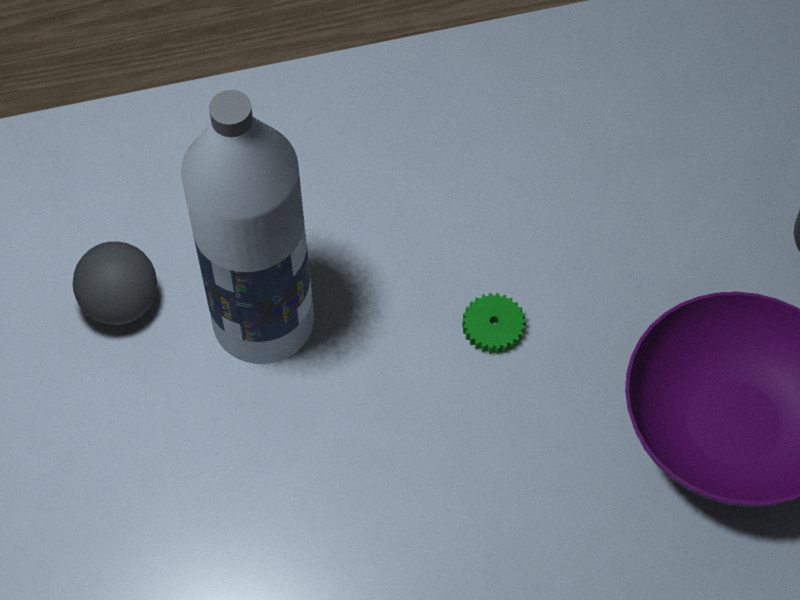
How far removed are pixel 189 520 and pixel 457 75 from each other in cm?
50.1

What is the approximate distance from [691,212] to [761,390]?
0.608ft

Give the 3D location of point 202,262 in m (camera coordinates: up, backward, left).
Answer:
(0.030, -1.354, 0.156)

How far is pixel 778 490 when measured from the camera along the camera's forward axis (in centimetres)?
138.0

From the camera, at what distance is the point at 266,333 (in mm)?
1417

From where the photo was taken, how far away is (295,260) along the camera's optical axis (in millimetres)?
1352

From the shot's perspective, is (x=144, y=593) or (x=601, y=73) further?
(x=601, y=73)

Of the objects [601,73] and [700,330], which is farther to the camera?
[601,73]

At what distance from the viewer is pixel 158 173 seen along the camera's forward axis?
1.56 meters

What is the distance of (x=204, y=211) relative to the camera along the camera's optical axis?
126.6cm

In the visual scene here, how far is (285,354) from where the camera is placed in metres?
1.46

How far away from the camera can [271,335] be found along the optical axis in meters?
1.42

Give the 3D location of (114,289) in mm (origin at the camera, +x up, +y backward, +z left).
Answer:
(9, -1427, 238)

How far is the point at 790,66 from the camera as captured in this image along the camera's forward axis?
5.299 ft

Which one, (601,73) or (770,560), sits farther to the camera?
(601,73)

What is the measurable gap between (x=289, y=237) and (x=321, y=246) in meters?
0.20

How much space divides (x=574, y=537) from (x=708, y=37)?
1.737 ft
